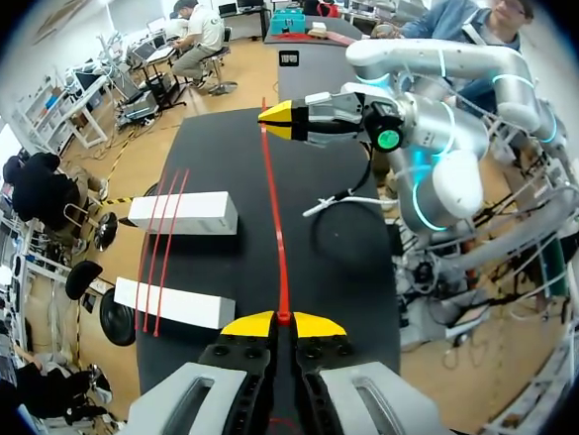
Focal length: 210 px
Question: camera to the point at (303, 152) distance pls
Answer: The distance from the camera to the point at (303, 152) is 0.638m.

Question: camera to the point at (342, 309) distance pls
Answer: The distance from the camera to the point at (342, 309) is 0.440m.

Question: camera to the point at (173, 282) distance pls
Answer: The distance from the camera to the point at (173, 282) is 0.462m.

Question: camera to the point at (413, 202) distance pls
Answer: The distance from the camera to the point at (413, 202) is 0.318m.

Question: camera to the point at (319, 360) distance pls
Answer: The distance from the camera to the point at (319, 360) is 0.058m.

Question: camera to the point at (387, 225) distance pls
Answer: The distance from the camera to the point at (387, 225) is 1.214m.

